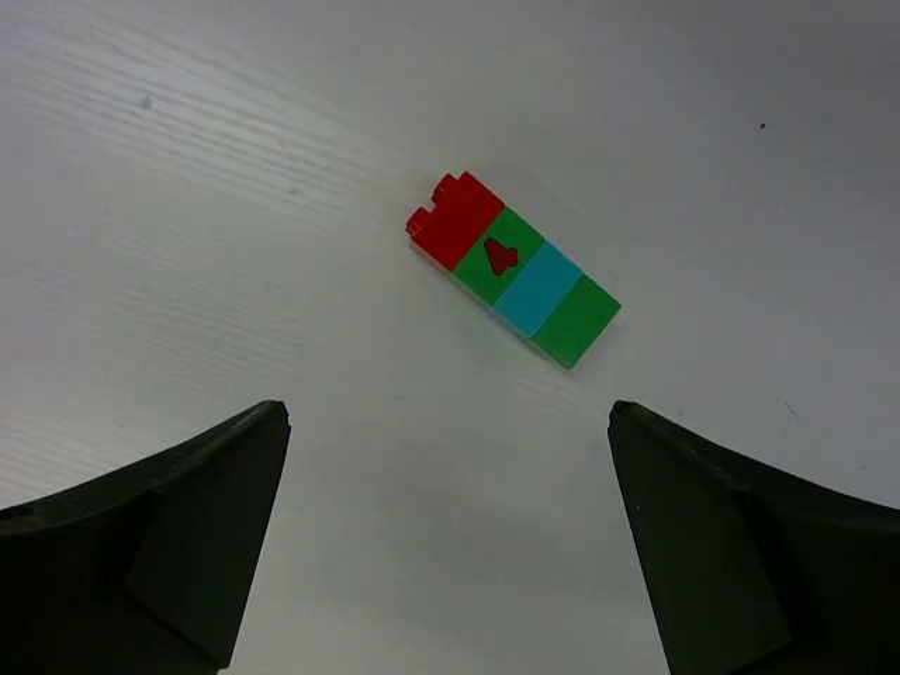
Tell me the width of the green brick at (511, 231) in the real world.
1.8 centimetres
What distance is the green brick at (511, 231) from the camera at?
[a] 20.0 centimetres
[b] 13.1 centimetres
[c] 5.7 centimetres
[d] 8.7 centimetres
a
How much does the green brick at (511, 231) measure along its longest side?
3.1 centimetres
